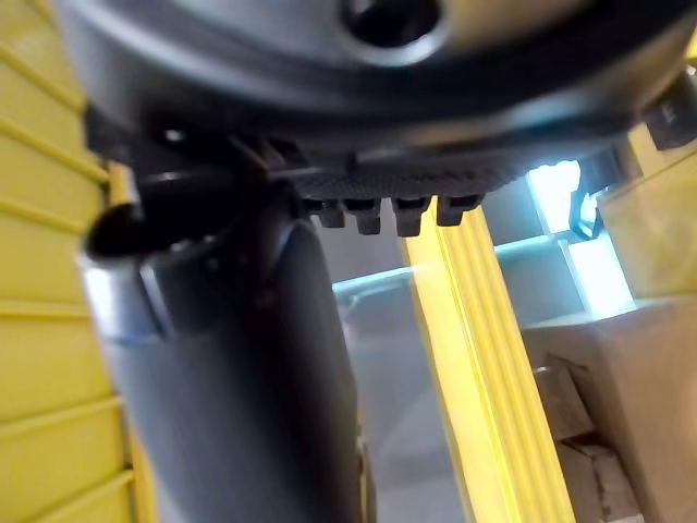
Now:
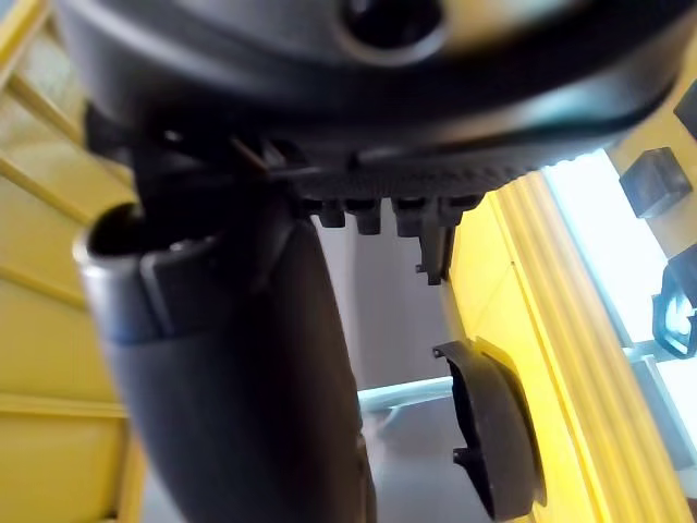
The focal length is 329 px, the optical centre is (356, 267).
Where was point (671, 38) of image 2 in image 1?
on the gripper
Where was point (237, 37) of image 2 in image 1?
on the gripper
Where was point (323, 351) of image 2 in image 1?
on the gripper
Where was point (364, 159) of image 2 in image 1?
on the gripper
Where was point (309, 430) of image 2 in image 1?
on the gripper
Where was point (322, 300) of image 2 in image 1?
on the gripper
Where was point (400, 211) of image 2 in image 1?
on the gripper
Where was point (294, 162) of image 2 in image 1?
on the gripper
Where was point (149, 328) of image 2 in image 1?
on the gripper
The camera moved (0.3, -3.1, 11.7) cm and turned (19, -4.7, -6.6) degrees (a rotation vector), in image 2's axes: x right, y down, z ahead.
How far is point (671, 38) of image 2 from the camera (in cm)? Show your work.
Same point in image 1: it moves with the camera, so can't triangulate
Depth ~ 4.5 cm
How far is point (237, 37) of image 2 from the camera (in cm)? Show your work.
Same point in image 1: it moves with the camera, so can't triangulate
Depth ~ 4.3 cm
